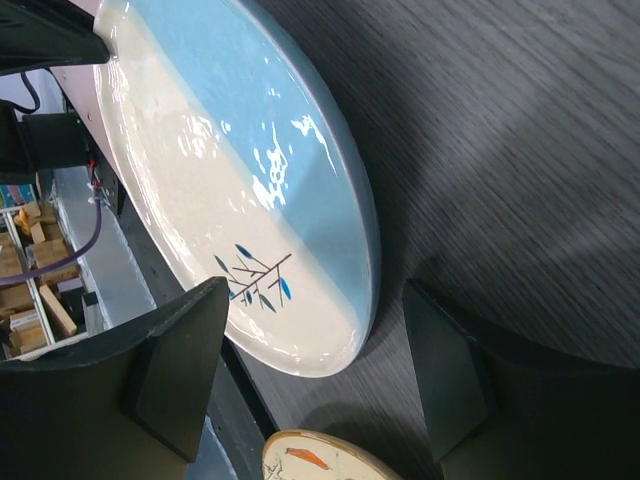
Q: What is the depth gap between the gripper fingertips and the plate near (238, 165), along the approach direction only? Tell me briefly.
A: Looks like 2.6 inches.
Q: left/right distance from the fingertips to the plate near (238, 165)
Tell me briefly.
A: Something like 1.5 inches to the left.
